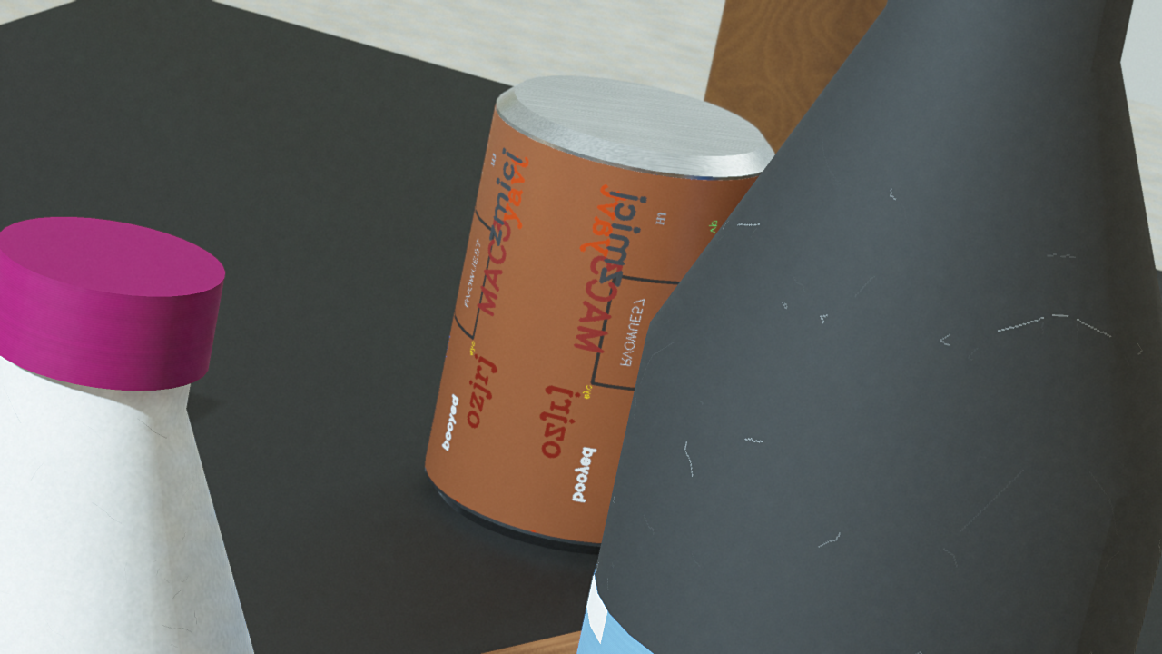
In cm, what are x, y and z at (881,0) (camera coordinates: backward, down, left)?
(-317.1, -29.9, -27.5)

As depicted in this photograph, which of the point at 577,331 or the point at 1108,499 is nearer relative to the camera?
the point at 1108,499

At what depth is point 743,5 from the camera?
321.5 centimetres

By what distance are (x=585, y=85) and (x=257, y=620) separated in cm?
18.1

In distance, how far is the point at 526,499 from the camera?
35.14 inches

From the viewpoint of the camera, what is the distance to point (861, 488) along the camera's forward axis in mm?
442

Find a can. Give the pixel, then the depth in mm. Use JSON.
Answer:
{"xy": [573, 292], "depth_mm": 874}

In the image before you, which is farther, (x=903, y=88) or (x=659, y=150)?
(x=659, y=150)

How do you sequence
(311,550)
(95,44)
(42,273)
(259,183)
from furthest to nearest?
1. (95,44)
2. (259,183)
3. (311,550)
4. (42,273)

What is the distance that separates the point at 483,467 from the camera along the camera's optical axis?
896 millimetres

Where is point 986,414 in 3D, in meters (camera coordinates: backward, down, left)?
(-0.442, 0.011, -0.052)

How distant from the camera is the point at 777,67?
321.9cm

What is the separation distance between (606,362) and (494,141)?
6.4 centimetres

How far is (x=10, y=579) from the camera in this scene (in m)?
0.45

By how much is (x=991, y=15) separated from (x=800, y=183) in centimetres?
3.4

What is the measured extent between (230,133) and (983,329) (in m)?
0.79

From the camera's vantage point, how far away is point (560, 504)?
89.1 cm

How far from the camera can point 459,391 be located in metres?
0.90
